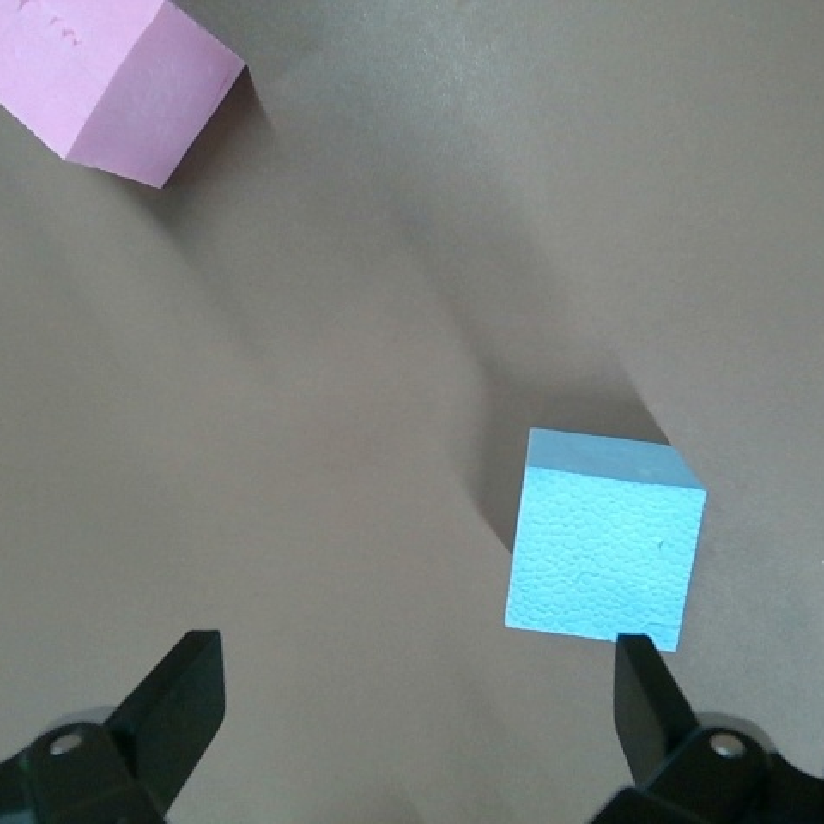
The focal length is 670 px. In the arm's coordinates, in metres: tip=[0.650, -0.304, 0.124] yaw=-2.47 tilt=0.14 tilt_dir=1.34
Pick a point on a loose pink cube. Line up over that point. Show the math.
Loose pink cube: at (96, 88)
Spot straight below the gripper: (469, 510)
Gap right in the image ≈ -0.114 m
Gap up in the image ≈ 0.161 m
Image right, in the arm's axes = (cos(yaw), sin(yaw)) = (cos(-2.47), sin(-2.47)) = (-0.783, -0.622)
Image up, in the arm's axes = (-sin(yaw), cos(yaw)) = (0.622, -0.783)
Move = gap right × image right + gap up × image up = -0.114 × (-0.783, -0.622) + 0.161 × (0.622, -0.783) = (0.189, -0.055) m
Goal = tip + move = (0.650, -0.304) + (0.189, -0.055) = (0.839, -0.359) m
Length of the move = √(0.189² + (-0.055)²) = 0.197 m
Lined up before the move (within 0.02 m)? 0.197 ≥ 0.02, so no
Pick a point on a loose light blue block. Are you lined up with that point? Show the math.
Loose light blue block: at (608, 557)
Spot straight below the gripper: (469, 510)
Gap right in the image ≈ 0.054 m
Gap up in the image ≈ 0.003 m
Image right, in the arm's axes = (cos(yaw), sin(yaw)) = (cos(-2.47), sin(-2.47)) = (-0.783, -0.622)
Image up, in the arm's axes = (-sin(yaw), cos(yaw)) = (0.622, -0.783)
Move = gap right × image right + gap up × image up = 0.054 × (-0.783, -0.622) + 0.003 × (0.622, -0.783) = (-0.040, -0.036) m
Goal = tip + move = (0.650, -0.304) + (-0.040, -0.036) = (0.610, -0.340) m
Length of the move = √((-0.040)² + (-0.036)²) = 0.054 m
Lined up (within 0.02 m)? 0.054 ≥ 0.02, so no
